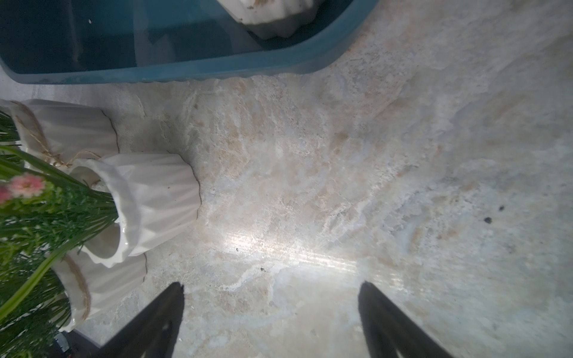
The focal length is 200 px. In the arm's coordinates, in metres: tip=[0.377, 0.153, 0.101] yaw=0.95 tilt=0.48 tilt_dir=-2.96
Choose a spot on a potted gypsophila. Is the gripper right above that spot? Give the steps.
Potted gypsophila: pixel (84, 291)
Where the gripper would land: (314, 224)
Gap right in the image ≈ -0.233 m
Gap up in the image ≈ -0.081 m
Image right, in the arm's axes = (cos(yaw), sin(yaw)) = (cos(0.95), sin(0.95)) = (0.582, 0.813)
Image up, in the arm's axes = (-sin(yaw), cos(yaw)) = (-0.813, 0.582)
Move = gap right * image right + gap up * image up = -0.233 * (0.582, 0.813) + (-0.081) * (-0.813, 0.582) = (-0.070, -0.237) m
Goal = tip + move = (0.377, 0.153) + (-0.070, -0.237) = (0.307, -0.084) m
Length of the move = sqrt((-0.070)^2 + (-0.237)^2) = 0.247 m
Lined up (within 0.02 m)? 0.247 >= 0.02, so no
